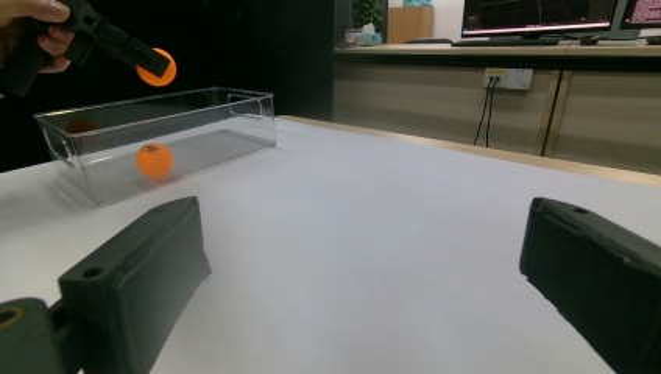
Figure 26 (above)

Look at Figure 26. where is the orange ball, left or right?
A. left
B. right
A
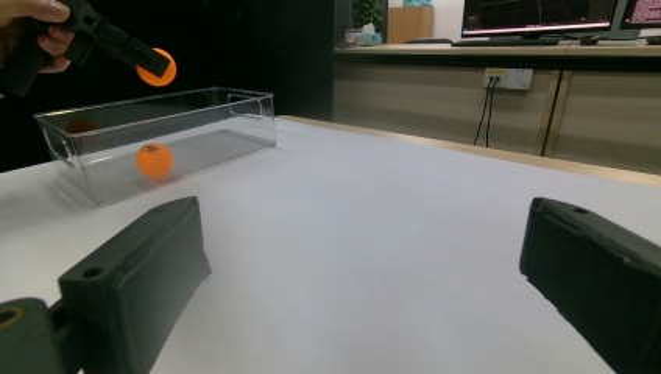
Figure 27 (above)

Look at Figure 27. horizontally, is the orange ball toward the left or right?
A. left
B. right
A
